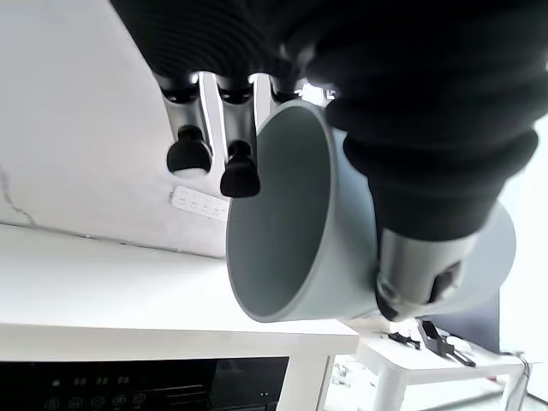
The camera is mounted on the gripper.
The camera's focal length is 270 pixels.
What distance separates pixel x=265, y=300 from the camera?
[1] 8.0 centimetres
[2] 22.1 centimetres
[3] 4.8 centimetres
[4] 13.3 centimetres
4
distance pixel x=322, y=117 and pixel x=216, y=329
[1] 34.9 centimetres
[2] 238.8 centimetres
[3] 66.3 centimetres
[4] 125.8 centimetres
1
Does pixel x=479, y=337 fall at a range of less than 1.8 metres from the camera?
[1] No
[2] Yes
2
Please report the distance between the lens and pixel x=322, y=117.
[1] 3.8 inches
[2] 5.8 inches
1
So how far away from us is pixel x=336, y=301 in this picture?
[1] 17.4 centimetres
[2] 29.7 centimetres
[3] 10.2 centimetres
3
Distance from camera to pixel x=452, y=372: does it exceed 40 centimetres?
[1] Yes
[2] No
1
